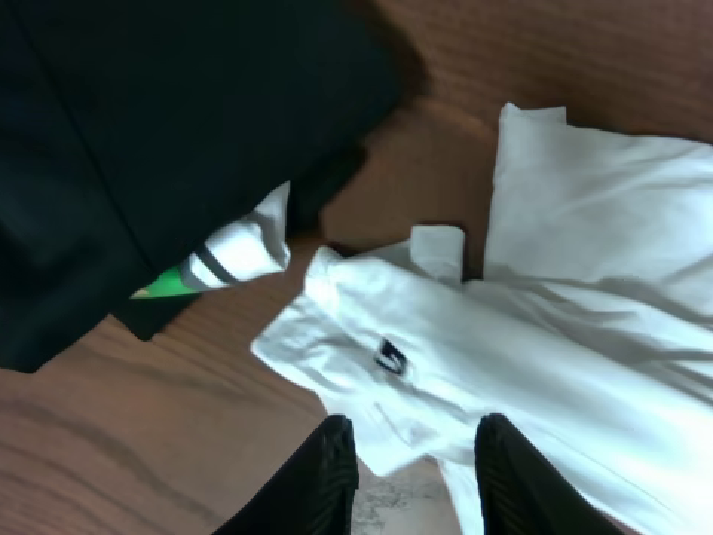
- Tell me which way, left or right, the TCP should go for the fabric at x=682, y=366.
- Right.
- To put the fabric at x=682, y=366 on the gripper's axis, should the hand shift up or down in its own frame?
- Down.
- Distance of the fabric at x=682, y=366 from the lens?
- 244 millimeters.
